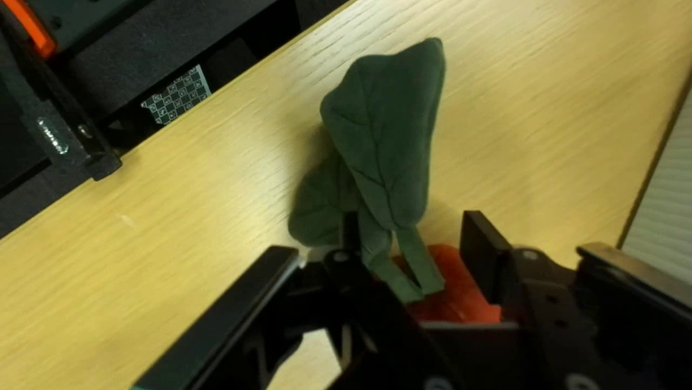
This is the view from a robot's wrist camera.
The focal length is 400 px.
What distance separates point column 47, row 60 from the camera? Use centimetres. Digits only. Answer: 21
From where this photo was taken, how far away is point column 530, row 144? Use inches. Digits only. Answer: 9
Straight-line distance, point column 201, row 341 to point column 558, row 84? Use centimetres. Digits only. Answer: 24
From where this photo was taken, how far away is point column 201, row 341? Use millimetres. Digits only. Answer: 83
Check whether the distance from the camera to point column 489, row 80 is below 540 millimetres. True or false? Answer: True
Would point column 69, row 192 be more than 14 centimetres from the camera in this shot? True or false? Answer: True
